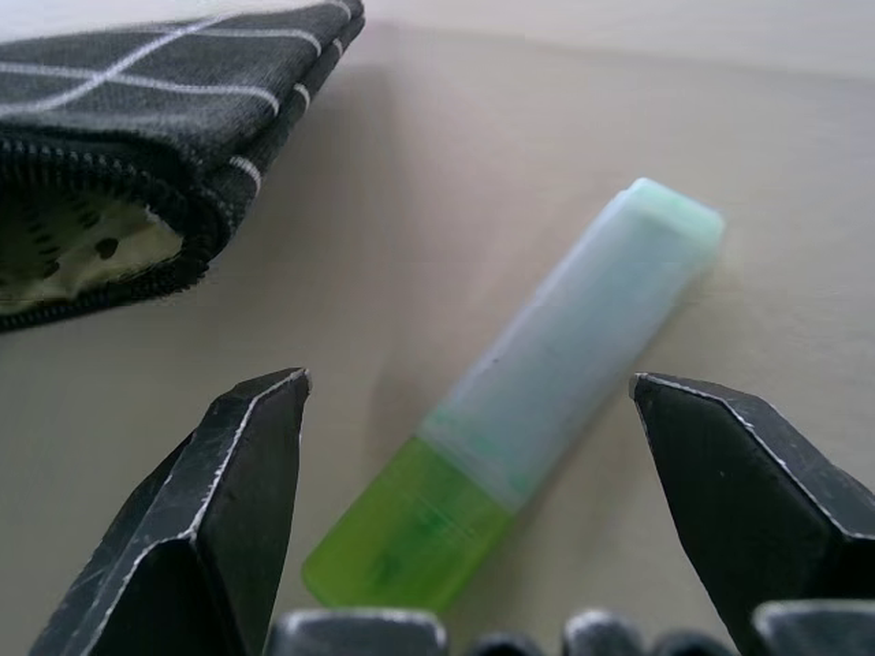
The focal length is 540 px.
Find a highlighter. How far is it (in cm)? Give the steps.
Location: (527, 465)
Endpoints: (357, 605), (698, 204)
Apparent size = sqrt((698 - 357)**2 + (605 - 204)**2) = 526 px
Actual size ~ 11.0 cm
Depth = focal length * actual size / apparent size = 540 * 11.0 / 526 = 11.3 cm
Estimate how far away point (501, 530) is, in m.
0.101
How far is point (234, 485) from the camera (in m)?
0.064
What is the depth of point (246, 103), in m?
0.100
